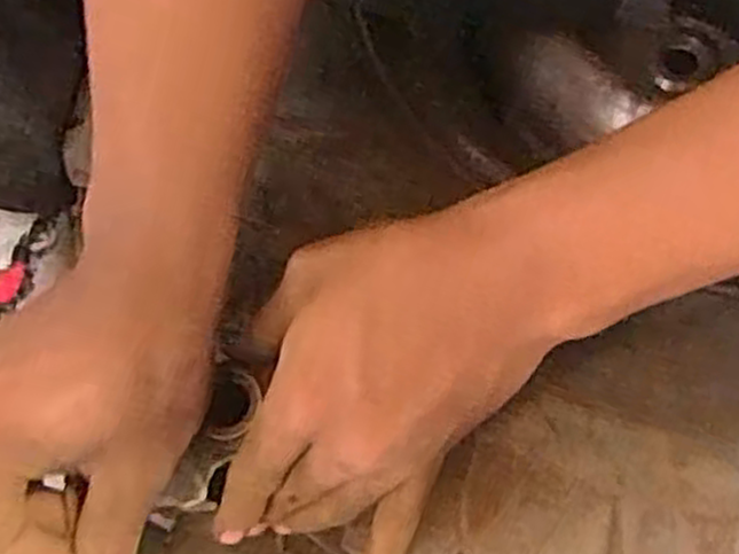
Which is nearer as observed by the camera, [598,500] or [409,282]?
[409,282]

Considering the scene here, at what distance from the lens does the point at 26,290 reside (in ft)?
1.533

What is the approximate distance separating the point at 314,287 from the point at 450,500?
111 mm

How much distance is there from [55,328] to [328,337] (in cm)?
9.2

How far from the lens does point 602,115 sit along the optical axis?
1.477ft

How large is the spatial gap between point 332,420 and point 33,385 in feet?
0.321

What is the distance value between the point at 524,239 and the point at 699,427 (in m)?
0.123

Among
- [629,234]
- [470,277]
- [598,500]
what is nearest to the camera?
[629,234]

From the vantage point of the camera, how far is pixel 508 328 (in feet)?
0.954

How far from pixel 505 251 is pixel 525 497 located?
118mm

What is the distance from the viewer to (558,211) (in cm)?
27.2

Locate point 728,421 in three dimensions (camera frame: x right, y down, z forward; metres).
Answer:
(0.146, 0.059, 0.330)

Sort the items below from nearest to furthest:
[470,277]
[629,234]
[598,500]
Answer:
[629,234] < [470,277] < [598,500]

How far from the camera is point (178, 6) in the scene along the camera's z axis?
0.989 ft

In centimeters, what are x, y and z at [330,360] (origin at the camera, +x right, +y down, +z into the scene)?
(-1.2, 2.9, 29.7)

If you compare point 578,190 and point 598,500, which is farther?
point 598,500

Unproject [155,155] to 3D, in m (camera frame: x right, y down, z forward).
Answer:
(-0.073, -0.042, 0.313)

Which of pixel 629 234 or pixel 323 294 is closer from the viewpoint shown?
pixel 629 234

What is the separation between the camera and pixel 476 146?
18.53 inches

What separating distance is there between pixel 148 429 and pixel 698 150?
0.208 m

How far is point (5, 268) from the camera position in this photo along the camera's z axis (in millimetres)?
461

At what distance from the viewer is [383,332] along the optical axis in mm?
294

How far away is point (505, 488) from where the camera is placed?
1.136 ft
